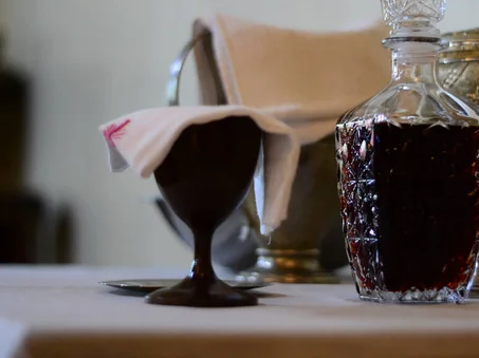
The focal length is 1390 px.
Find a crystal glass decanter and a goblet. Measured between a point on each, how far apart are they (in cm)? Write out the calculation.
Crystal glass decanter: at (415, 159), depth ≈ 97.8 cm
Goblet: at (207, 201), depth ≈ 95.7 cm
Gap in the image plane ≈ 14.7 cm
Depth gap = 97.8 − 95.7 = 2.1 cm
Straight-line distance = √(gap in the image plane² + depth gap²) = √(14.7² + 2.1²) = 14.8 cm
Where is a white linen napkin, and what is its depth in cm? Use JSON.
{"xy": [167, 127], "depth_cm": 93.2}
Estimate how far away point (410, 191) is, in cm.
98.0
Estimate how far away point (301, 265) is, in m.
1.244
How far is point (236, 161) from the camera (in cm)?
95.0
